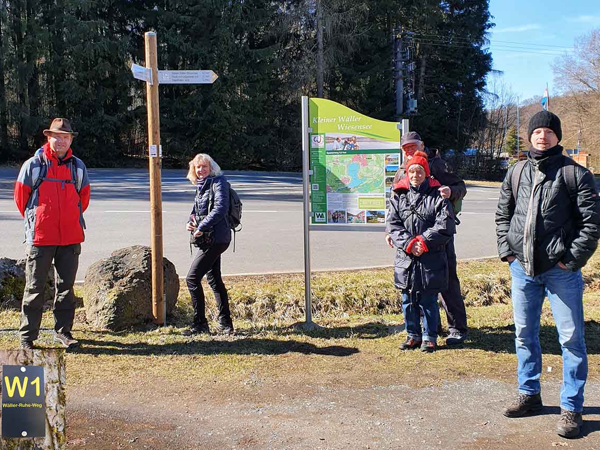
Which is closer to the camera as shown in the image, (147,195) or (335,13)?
(147,195)

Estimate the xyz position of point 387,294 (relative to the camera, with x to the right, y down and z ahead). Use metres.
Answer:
(1.03, 0.81, 7.03)

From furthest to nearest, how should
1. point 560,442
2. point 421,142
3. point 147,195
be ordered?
point 147,195 → point 421,142 → point 560,442

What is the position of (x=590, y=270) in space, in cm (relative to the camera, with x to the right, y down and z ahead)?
(387, 61, 801)

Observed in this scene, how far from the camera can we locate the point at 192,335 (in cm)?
571

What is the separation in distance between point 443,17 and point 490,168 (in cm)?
1030

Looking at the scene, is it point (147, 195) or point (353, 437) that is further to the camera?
point (147, 195)

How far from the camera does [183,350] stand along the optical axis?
17.4ft

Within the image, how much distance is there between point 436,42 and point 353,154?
115ft

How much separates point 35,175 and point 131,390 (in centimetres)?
202

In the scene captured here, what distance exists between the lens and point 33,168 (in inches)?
198

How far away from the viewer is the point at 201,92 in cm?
3535

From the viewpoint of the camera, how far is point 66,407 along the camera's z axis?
4084 mm

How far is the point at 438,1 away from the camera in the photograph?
126 feet

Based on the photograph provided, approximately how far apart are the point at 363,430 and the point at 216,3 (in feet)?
114

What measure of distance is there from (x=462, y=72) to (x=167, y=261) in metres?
36.0

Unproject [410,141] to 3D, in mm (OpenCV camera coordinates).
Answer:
(999, -754, 5403)

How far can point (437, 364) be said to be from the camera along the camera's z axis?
491cm

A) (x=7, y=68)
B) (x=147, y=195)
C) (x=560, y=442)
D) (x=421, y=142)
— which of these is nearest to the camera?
(x=560, y=442)

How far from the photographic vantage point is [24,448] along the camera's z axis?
2.87m

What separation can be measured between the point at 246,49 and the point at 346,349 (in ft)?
109

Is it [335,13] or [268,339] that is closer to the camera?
[268,339]

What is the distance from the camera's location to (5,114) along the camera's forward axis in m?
34.0
